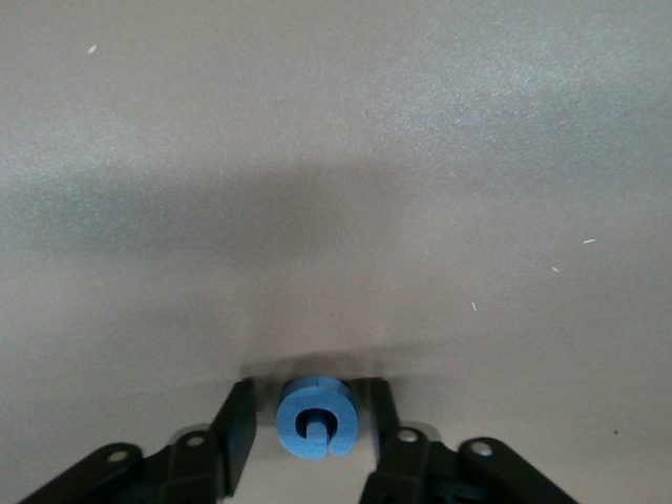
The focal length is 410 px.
How far from the camera would you say the spot at (588, 17) is?
Answer:
12.8 centimeters
How much distance separates the camera from the spot at (613, 163)?
Answer:
13.9 centimeters
How far away from the viewer does the spot at (54, 287) sit?
Answer:
14.8 centimeters
Distance from the spot at (54, 287) to the spot at (613, 163)?
Answer:
20.4 centimeters
What distance is the spot at (317, 308) from the camera at?
Answer:
15.0 centimeters
Straight-line distance, the spot at (168, 313) to the spot at (25, 150)?
Answer:
7.3 centimeters
